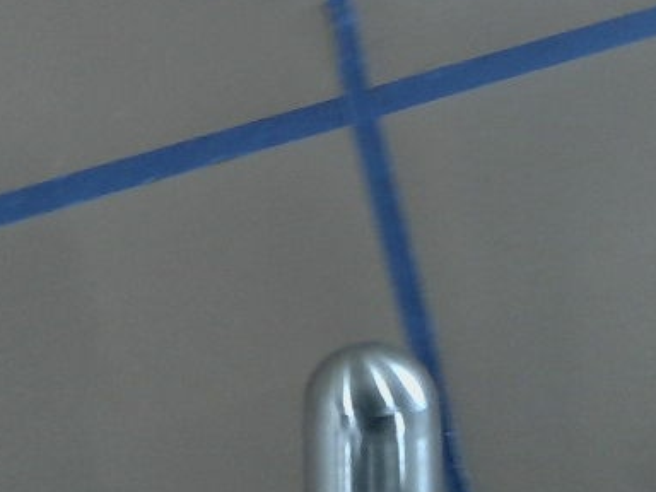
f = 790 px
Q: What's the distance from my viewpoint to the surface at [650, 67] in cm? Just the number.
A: 24.8
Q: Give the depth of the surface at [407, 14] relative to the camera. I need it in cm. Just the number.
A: 24.0
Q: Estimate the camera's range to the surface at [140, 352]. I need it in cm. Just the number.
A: 23.6
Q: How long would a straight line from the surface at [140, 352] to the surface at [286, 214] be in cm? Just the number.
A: 5.9
